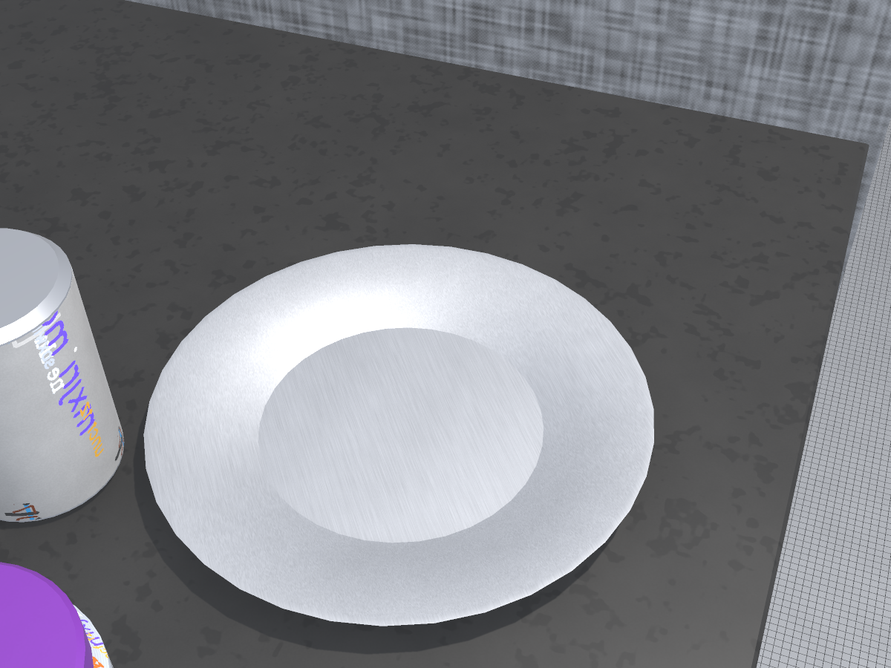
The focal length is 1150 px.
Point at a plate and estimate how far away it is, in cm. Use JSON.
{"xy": [399, 435], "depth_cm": 53.1}
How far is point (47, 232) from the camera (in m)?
0.648
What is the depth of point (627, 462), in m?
0.503
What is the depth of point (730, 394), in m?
0.553
